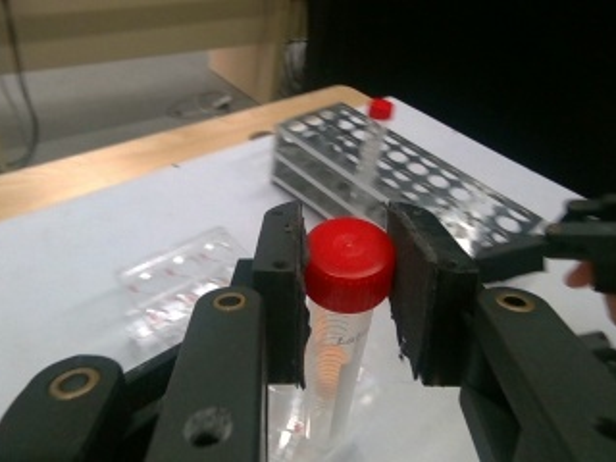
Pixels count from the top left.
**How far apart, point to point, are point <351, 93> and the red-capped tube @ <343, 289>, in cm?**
approximately 69.2 cm

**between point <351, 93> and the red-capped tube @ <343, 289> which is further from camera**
point <351, 93>

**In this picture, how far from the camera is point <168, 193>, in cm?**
approximately 42.5 cm

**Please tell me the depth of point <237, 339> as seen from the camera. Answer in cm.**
approximately 6.3 cm

